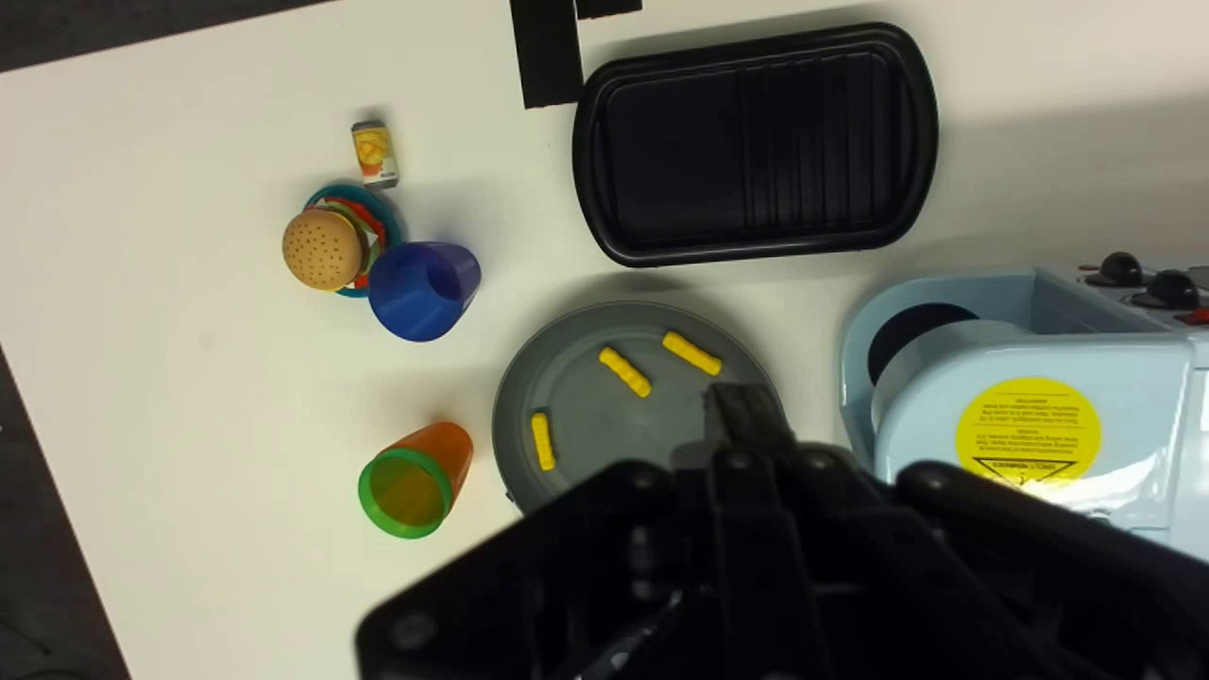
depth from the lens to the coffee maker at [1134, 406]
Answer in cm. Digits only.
33.5

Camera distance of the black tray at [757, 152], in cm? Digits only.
52.3

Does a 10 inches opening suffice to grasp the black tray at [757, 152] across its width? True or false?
true

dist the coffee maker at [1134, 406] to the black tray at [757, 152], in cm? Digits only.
29.3

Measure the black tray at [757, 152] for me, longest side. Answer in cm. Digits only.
26.5

